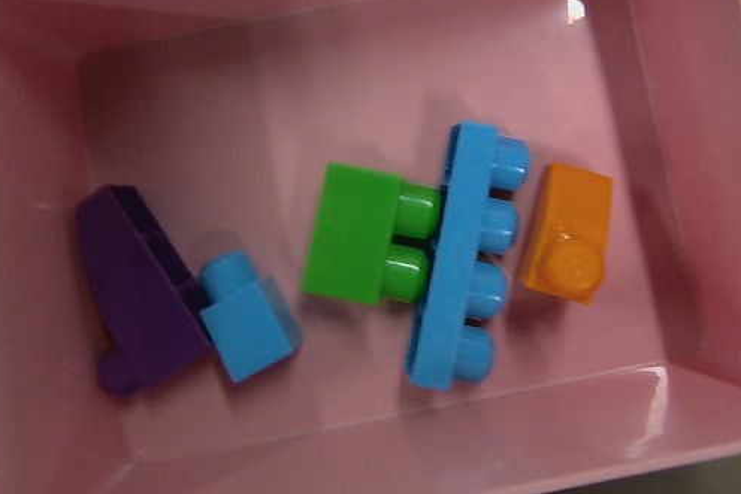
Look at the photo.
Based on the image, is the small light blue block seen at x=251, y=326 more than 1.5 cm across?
Yes.
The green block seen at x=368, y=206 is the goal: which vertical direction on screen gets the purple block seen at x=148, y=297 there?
Up.
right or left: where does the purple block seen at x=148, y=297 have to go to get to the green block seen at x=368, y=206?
Right.
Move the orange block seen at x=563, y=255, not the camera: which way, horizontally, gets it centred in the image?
Left.
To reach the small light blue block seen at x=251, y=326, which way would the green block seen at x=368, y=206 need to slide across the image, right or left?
Left.
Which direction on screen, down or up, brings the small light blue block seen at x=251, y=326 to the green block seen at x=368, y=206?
Up.
